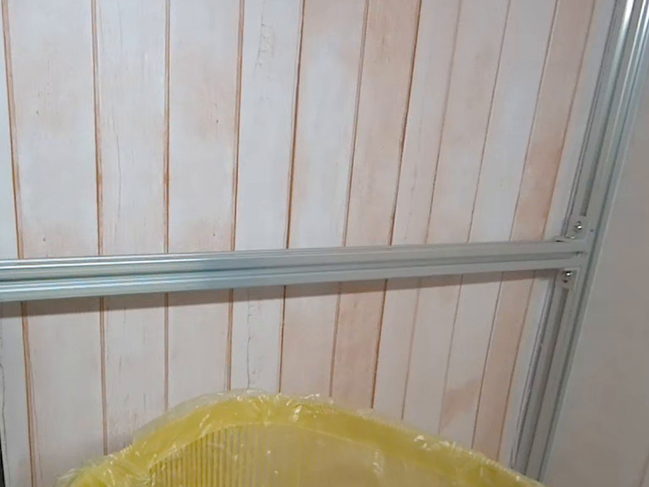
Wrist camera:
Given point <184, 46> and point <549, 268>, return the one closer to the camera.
Point <184, 46>
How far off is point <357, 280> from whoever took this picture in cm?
Roughly 65.8cm
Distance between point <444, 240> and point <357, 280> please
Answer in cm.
Roughly 12.4cm
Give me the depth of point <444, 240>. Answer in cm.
Roughly 71.7cm
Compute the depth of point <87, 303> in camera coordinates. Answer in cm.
Roughly 49.5cm
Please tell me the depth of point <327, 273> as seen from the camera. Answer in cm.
Roughly 59.5cm
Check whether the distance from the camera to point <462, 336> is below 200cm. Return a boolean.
True
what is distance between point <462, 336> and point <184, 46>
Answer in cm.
Roughly 47.3cm
